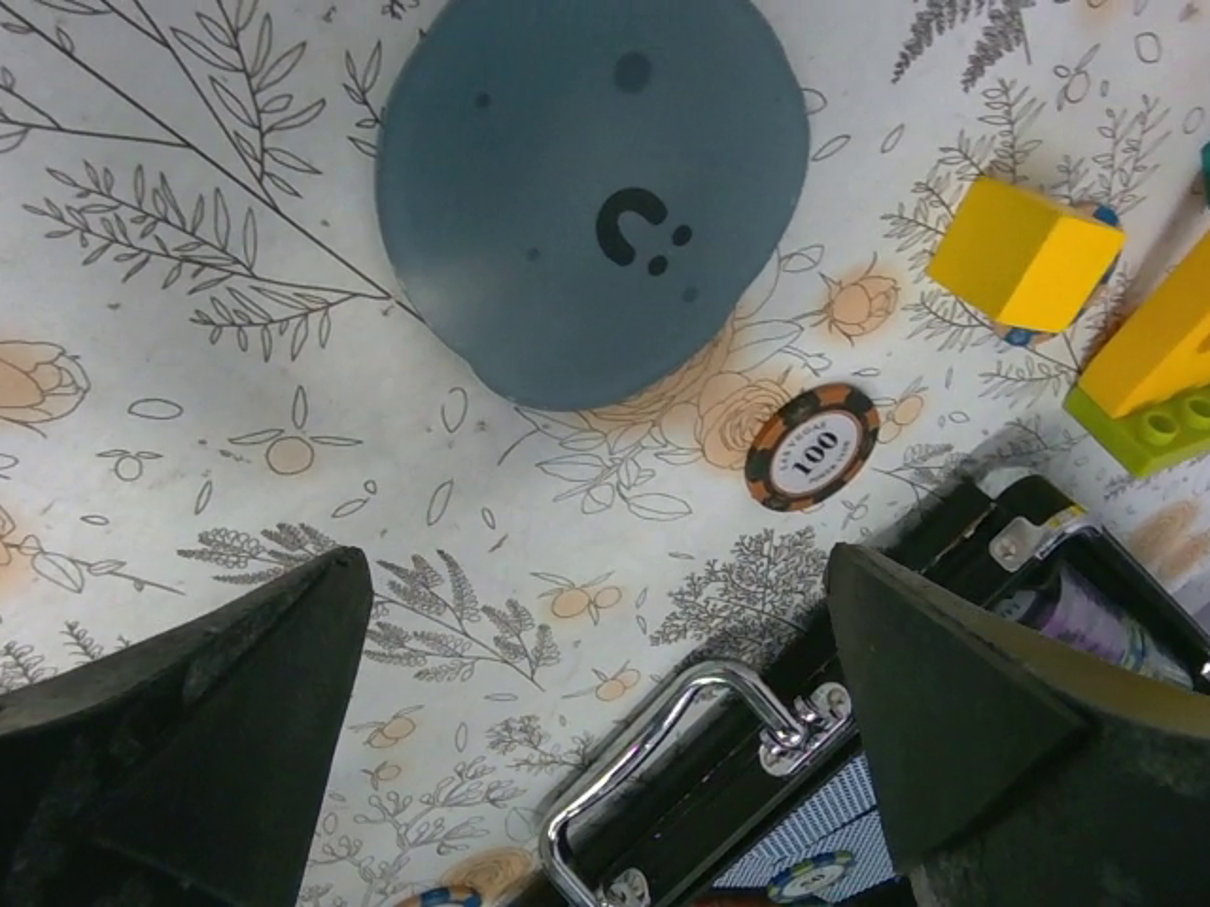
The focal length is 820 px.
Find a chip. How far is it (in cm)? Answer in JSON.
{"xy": [813, 444], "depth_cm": 21.5}
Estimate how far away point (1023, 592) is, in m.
0.236
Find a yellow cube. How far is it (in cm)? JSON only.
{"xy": [1025, 254], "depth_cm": 17.3}
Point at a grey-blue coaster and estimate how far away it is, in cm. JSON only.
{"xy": [596, 150], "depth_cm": 14.6}
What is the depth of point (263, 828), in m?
0.104
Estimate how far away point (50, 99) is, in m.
0.113
